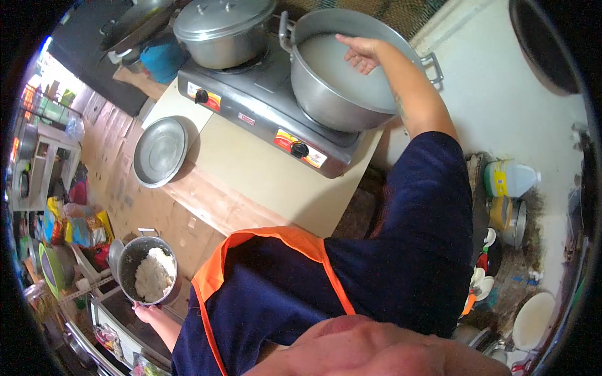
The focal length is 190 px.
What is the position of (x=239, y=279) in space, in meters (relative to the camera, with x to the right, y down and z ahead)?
(-0.090, 0.125, 0.248)

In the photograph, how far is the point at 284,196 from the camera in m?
0.63

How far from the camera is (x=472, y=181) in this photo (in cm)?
53.6

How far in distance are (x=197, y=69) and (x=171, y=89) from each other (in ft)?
0.56

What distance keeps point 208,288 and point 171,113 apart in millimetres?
674

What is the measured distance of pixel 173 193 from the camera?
1.960 feet

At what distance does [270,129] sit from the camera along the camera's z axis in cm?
56.8

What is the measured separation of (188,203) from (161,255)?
27.6 centimetres

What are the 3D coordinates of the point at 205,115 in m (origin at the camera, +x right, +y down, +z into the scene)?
(-0.352, -0.284, 0.604)

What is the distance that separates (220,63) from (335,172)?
1.633 feet

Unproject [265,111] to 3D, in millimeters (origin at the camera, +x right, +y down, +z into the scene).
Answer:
(-108, -243, 535)

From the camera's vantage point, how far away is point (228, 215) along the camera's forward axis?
0.61m

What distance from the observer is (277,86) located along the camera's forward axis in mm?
524

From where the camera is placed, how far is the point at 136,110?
101.8cm

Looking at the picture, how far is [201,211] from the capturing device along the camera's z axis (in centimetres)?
59.7

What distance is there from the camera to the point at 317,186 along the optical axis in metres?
0.64
